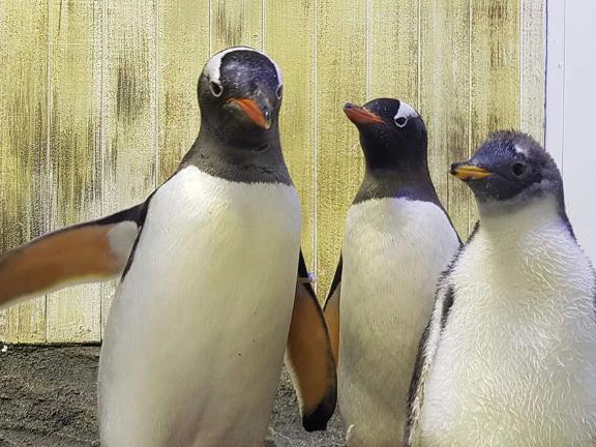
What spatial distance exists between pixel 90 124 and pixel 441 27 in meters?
0.80

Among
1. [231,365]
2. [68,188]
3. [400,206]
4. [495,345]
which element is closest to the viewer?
[495,345]

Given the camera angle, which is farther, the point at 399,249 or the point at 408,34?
the point at 408,34

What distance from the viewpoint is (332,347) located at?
1420mm

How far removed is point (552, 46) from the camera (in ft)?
5.59

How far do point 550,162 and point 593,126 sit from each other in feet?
2.54

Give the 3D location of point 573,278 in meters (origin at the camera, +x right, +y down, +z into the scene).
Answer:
(0.32, 0.07, 0.95)

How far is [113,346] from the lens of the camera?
1.16 metres

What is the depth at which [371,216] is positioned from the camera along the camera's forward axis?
1323mm

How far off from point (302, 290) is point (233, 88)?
1.24 feet

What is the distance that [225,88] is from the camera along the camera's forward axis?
1.06m

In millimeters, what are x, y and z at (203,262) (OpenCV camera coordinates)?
(-126, 52, 1076)

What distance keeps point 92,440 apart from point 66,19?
91cm

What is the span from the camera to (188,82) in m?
1.77

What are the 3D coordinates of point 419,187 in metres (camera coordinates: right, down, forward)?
(0.20, -0.06, 1.35)

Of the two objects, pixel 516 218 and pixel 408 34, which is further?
pixel 408 34

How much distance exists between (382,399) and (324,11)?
0.89 meters

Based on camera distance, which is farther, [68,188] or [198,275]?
[68,188]

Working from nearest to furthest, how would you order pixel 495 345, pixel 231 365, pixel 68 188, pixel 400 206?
pixel 495 345 → pixel 231 365 → pixel 400 206 → pixel 68 188

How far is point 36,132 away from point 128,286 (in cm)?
76

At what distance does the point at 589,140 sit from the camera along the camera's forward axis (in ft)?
5.47

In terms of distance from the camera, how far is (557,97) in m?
1.71

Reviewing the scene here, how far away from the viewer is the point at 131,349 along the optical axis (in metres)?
1.12
